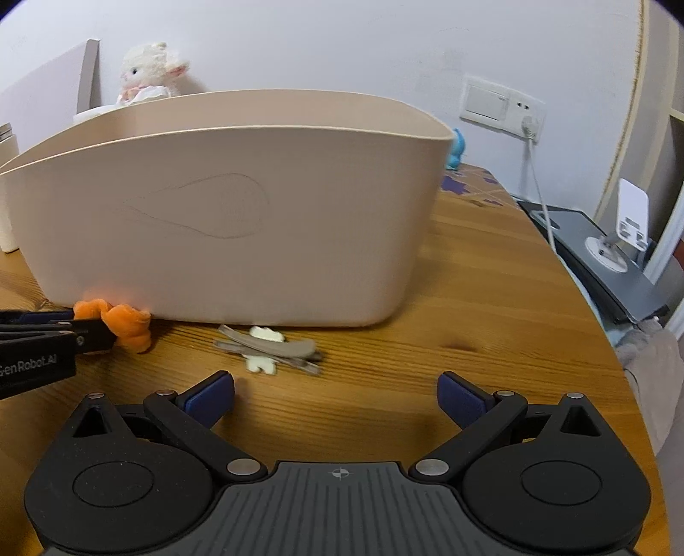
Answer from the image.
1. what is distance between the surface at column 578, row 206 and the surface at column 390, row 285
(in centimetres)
69.2
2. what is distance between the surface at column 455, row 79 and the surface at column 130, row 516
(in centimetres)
65.2
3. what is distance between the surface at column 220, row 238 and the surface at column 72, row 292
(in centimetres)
12.6
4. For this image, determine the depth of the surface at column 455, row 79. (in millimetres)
453
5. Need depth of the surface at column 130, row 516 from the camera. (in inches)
1.4
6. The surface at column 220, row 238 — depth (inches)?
5.3
